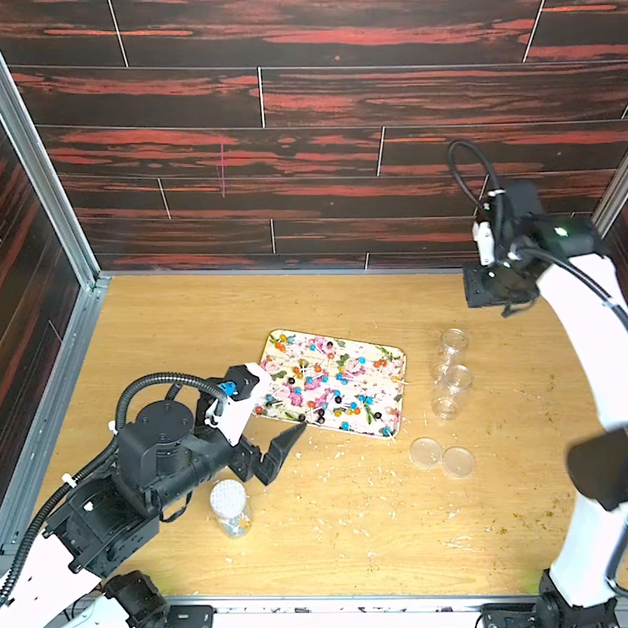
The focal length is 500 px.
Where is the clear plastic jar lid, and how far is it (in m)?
(425, 452), 0.934 m
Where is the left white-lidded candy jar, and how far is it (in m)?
(228, 499), 0.763 m
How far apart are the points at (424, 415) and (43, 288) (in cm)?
82.5
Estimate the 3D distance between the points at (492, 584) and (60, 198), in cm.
109.4
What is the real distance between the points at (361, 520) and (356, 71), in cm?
76.6
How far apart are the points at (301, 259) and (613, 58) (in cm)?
71.5
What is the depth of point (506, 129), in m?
0.951
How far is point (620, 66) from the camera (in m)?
0.873
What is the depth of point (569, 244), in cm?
55.9
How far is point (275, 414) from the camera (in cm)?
97.8
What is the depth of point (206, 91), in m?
0.894
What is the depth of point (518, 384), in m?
1.022
